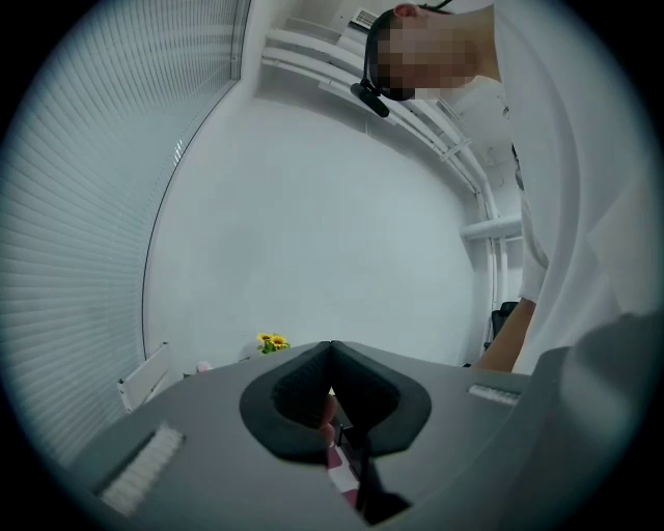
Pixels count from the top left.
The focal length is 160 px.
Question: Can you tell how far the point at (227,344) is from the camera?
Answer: About 704 millimeters

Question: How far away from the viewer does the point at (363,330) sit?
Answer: About 1039 millimeters

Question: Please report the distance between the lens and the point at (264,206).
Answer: About 800 millimeters

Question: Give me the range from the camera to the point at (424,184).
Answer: About 1398 millimeters

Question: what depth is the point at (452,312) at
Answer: About 1506 millimeters

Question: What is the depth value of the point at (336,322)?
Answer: About 964 millimeters

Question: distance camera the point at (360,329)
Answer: About 1030 millimeters

